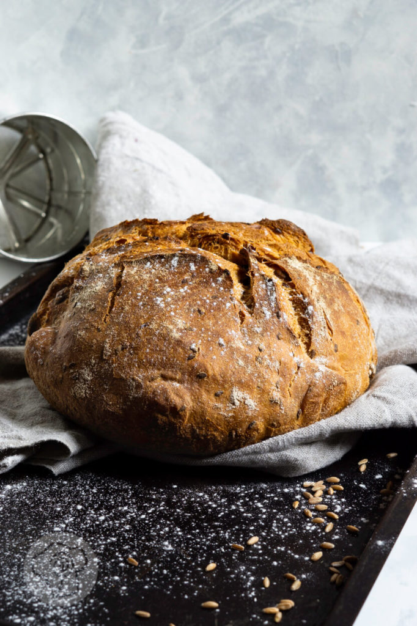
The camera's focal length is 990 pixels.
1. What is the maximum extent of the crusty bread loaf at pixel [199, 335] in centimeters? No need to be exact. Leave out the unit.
22
